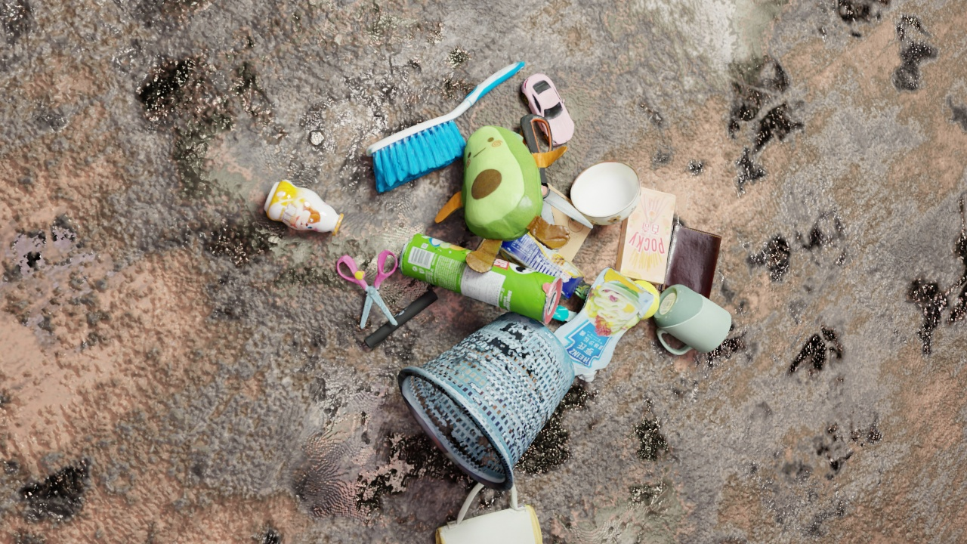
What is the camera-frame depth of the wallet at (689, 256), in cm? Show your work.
Edge pixels: (680, 225), (666, 287)
Physical size across the line of sight: about 11.3 cm
Size in the image = sqrt((680 - 666)^2 + (287 - 225)^2) = 64 px
Focal length: about 690 px
Distance = focal length * physical size / size in the image = 690 * 11.3 / 64 = 121.8 cm
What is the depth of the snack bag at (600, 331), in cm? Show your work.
Edge pixels: (653, 287), (575, 374)
Physical size across the line of sight: about 18.8 cm
Size in the image = sqrt((653 - 575)^2 + (374 - 287)^2) = 117 px
Distance = focal length * physical size / size in the image = 690 * 18.8 / 117 = 110.9 cm
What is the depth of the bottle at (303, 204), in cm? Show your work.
Edge pixels: (268, 195), (340, 225)
Physical size across the line of sight: about 11.5 cm
Size in the image = sqrt((340 - 268)^2 + (225 - 195)^2) = 78 px
Distance = focal length * physical size / size in the image = 690 * 11.5 / 78 = 101.7 cm
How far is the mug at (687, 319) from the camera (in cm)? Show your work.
Edge pixels: (653, 316), (731, 316)
Physical size across the line of sight: about 13.2 cm
Size in the image = 731 - 653 = 78 px
Distance = focal length * physical size / size in the image = 690 * 13.2 / 78 = 116.8 cm
